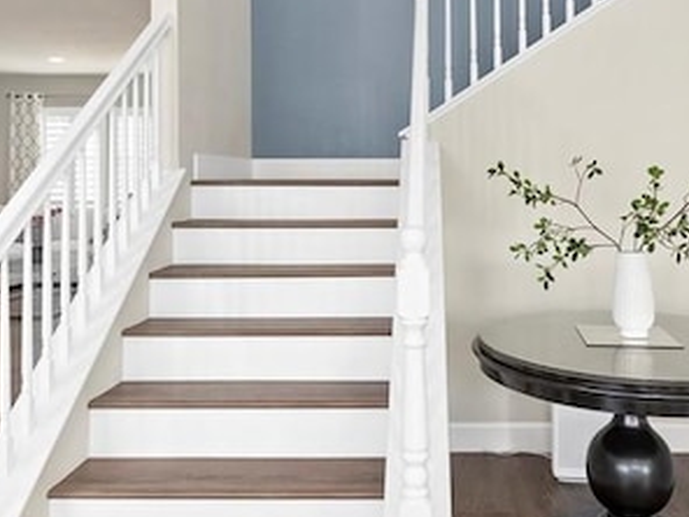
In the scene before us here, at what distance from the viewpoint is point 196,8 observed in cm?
336

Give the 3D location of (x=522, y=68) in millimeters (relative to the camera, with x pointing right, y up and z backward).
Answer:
(779, 843, -3330)

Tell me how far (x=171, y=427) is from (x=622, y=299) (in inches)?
59.3

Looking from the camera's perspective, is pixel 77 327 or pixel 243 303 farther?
pixel 243 303

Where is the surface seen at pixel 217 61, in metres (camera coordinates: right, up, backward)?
(-0.65, 1.00, -3.74)

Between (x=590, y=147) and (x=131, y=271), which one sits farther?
(x=590, y=147)

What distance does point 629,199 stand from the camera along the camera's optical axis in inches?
133

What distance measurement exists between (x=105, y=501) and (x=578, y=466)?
6.44 feet

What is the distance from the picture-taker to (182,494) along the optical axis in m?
2.13

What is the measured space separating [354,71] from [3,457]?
320cm

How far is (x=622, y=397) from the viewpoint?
2.05m

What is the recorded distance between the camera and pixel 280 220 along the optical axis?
345cm

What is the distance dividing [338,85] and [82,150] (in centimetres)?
259

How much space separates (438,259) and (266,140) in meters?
2.40

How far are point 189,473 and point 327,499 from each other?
44 cm

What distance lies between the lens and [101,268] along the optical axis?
2592 mm

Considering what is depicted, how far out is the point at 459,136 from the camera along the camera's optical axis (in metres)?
3.40

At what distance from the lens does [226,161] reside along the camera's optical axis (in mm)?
3877

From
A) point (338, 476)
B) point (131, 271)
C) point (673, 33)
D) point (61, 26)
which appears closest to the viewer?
point (338, 476)

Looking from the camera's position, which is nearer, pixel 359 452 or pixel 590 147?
pixel 359 452

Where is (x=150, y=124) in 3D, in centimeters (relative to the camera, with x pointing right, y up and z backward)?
(-82, 56, -308)

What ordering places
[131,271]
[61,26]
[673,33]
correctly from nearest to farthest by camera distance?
[131,271] < [673,33] < [61,26]

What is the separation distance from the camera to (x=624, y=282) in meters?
2.51
